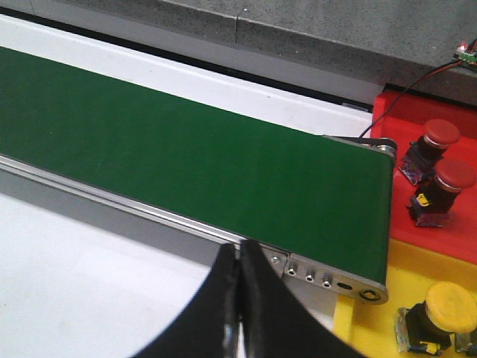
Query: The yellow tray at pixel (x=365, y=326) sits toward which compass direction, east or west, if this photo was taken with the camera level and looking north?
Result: east
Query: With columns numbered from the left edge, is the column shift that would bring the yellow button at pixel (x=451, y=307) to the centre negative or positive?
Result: negative
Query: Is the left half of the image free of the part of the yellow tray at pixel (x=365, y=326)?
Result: yes
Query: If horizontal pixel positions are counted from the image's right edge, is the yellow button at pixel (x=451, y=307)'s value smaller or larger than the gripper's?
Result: smaller
